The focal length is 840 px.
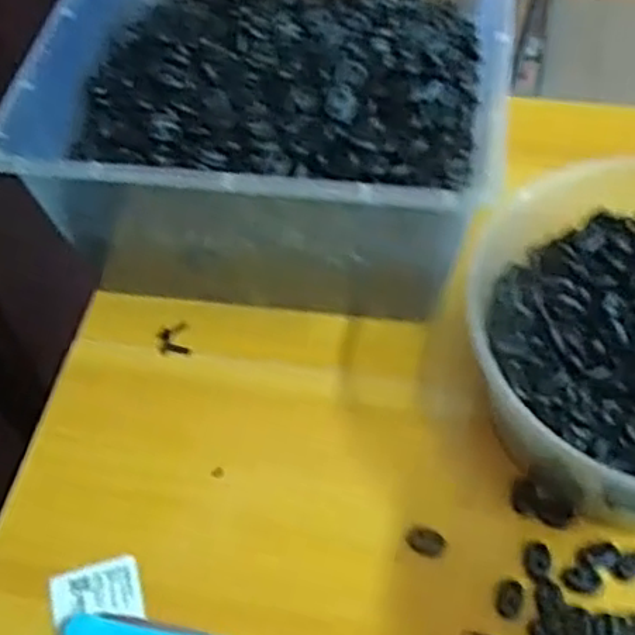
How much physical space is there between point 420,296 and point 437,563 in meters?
0.18

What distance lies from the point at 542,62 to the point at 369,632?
3.216ft

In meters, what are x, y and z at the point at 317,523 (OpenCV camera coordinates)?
(0.000, 0.124, 0.501)

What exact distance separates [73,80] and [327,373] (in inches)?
10.49

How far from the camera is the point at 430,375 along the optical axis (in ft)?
1.79

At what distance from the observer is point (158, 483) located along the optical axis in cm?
51.5

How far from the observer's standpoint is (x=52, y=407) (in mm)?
542

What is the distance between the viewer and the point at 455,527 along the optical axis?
1.584ft

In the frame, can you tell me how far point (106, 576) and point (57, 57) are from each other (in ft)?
1.11

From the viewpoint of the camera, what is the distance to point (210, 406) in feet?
1.79

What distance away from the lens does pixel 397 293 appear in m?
0.57

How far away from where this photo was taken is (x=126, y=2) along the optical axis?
66.8 centimetres

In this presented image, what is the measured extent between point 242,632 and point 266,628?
0.01 m

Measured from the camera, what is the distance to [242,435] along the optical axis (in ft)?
1.75

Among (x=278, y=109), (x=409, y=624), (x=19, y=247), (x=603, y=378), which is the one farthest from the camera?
(x=19, y=247)

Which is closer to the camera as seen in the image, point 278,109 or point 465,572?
point 465,572

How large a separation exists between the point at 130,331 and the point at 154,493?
120mm

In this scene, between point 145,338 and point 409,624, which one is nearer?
point 409,624

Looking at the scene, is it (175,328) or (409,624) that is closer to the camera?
(409,624)

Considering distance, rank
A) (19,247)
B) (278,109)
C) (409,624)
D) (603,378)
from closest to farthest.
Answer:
(409,624)
(603,378)
(278,109)
(19,247)

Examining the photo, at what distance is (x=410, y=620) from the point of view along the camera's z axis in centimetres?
46.3

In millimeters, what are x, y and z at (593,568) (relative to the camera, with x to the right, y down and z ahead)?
(157, 142, 468)

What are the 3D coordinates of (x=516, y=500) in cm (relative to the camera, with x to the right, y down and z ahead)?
(11.8, 10.8, 49.0)
